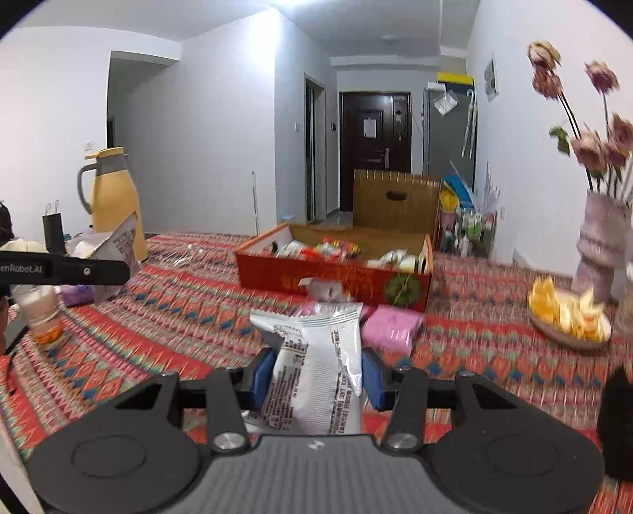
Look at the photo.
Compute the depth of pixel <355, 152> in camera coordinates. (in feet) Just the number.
14.8
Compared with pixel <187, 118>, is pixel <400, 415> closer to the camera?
Yes.
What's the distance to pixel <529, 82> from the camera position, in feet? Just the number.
3.0
